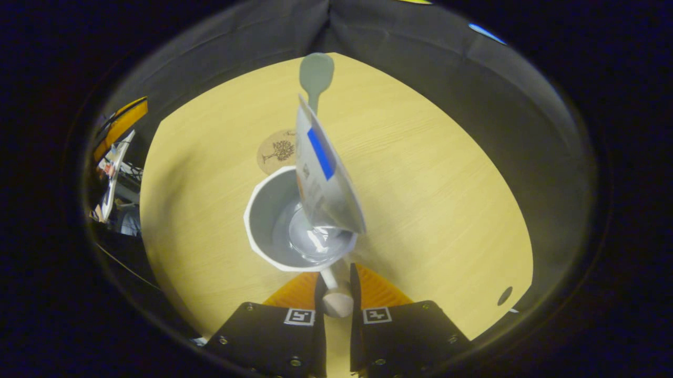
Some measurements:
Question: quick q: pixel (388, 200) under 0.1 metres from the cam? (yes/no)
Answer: No.

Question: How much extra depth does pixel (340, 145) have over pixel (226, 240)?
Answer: 0.055 metres.

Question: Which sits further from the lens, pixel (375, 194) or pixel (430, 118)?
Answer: Pixel (430, 118).

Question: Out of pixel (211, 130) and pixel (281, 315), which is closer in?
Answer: Pixel (281, 315).

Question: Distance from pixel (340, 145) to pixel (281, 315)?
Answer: 0.242 metres.

